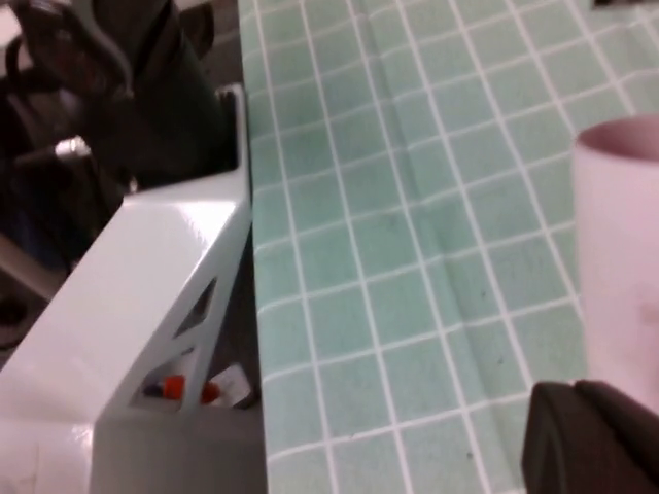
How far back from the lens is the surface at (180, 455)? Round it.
Approx. 23 in.

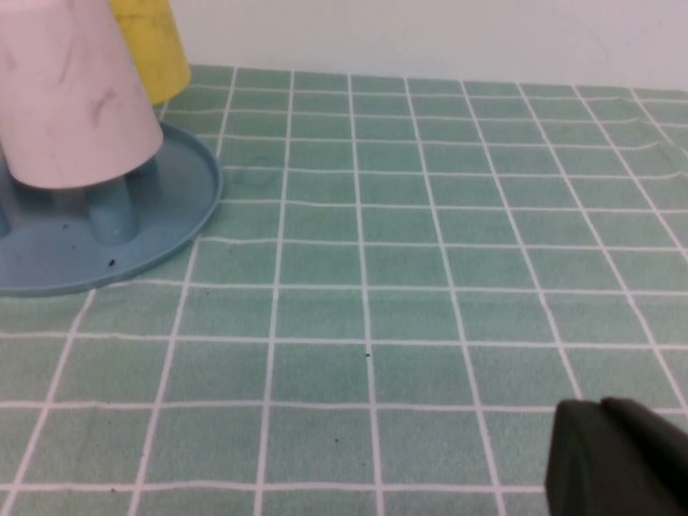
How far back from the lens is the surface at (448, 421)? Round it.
Approx. 11 in.

